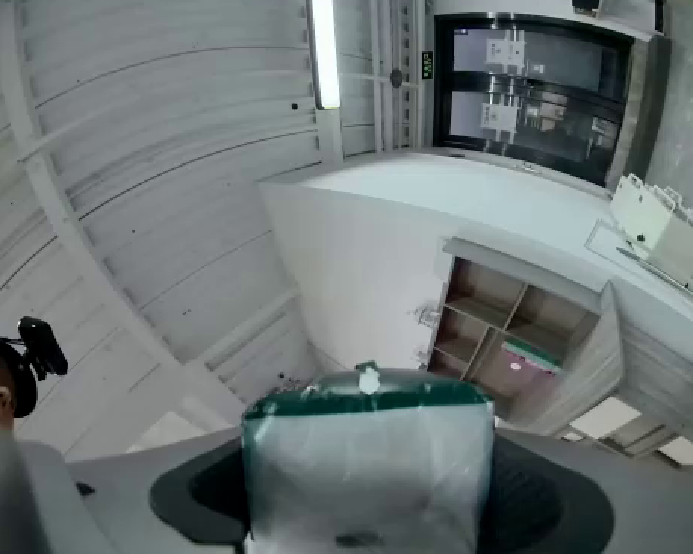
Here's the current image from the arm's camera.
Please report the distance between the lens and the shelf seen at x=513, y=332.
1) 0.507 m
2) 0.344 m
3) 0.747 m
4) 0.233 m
3)

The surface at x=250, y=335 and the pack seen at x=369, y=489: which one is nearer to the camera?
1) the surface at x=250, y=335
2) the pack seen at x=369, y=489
2)

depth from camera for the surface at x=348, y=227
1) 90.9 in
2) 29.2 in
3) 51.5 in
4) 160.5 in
3)

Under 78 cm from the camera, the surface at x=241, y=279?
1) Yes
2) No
2)

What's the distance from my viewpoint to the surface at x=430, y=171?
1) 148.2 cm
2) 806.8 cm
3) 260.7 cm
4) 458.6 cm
1)

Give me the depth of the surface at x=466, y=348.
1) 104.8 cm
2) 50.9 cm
1)

